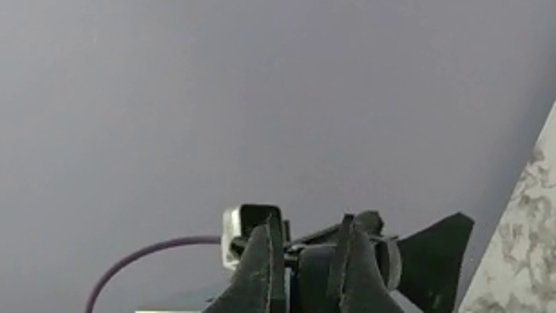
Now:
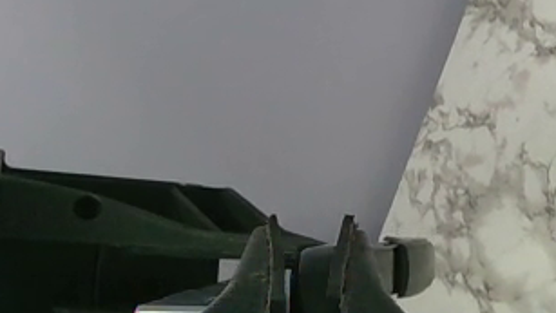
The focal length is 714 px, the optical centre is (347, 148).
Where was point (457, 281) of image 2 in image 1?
out of view
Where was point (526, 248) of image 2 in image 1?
out of view
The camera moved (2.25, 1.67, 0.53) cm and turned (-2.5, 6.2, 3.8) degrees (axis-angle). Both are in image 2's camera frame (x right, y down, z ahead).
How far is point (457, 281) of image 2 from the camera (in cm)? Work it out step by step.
Same point in image 1: out of view, so can't triangulate
Depth ≈ 63.3 cm
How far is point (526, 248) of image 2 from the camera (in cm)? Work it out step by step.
Same point in image 1: out of view, so can't triangulate
Depth ≈ 54.6 cm
